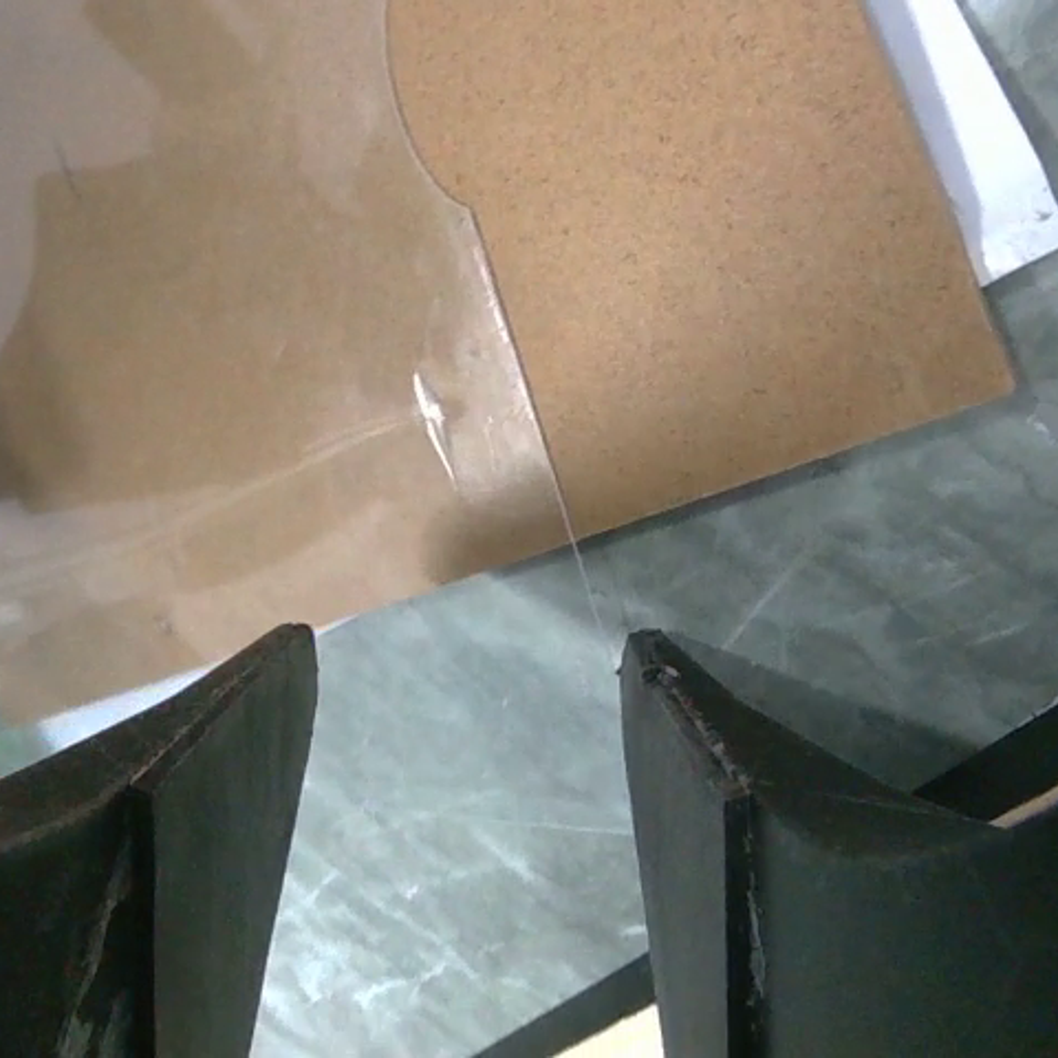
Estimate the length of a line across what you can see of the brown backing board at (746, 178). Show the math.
Actual size ~ 5.7 cm
Edges: (494, 274), (910, 117)
Size in pixels = sqrt((910 - 494)**2 + (274 - 117)**2) = 445 px
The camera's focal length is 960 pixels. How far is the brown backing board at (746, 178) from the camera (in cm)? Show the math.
Distance from the camera = focal length * actual size / size in pixels = 960 * 5.7 / 445 = 12.3 cm
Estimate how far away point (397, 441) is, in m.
0.160
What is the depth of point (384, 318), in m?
0.151
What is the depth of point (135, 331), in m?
0.189
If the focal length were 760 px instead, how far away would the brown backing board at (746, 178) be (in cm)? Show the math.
Distance from the camera = focal length * actual size / size in pixels = 760 * 5.7 / 445 = 9.7 cm
